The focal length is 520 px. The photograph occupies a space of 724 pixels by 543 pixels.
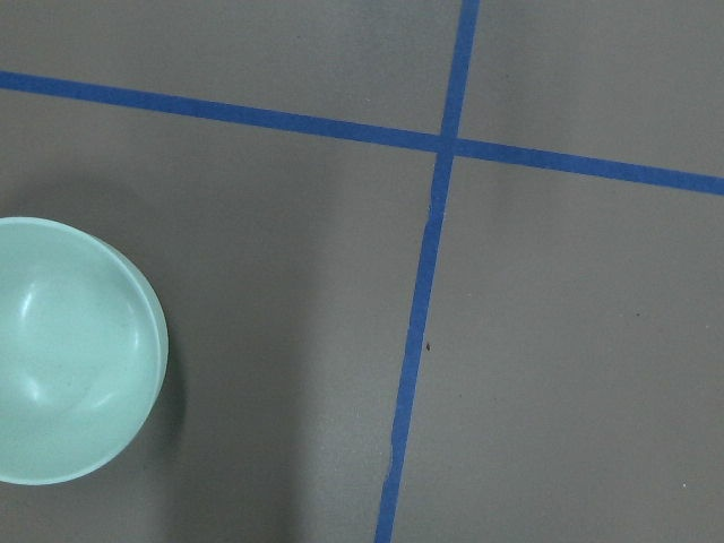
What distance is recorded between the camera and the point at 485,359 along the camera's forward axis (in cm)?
31.1

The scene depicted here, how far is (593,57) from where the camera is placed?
29.6 centimetres

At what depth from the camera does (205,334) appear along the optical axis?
312 mm

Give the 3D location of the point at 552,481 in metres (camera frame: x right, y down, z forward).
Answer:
(0.116, 0.129, 0.318)

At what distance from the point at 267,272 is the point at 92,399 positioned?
0.124 metres

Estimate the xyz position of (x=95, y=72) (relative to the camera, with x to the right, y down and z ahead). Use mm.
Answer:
(-153, -113, 299)

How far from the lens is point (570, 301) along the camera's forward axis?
30.7 centimetres

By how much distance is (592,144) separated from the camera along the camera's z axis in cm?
30.0

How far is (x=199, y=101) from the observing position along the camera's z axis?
0.984 feet

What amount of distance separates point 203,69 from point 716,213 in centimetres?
30.8

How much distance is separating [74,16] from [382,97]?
0.598ft

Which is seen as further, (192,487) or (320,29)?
(192,487)

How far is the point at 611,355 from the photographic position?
0.310m

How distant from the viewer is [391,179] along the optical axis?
11.92 inches

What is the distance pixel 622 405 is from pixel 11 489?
0.376 metres

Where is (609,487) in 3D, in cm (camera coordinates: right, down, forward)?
(15.1, 13.3, 31.8)

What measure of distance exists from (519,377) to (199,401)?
193 mm

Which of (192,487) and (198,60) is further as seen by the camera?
(192,487)

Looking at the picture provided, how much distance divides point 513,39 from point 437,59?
0.145 feet

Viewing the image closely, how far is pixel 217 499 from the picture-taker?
0.320 m
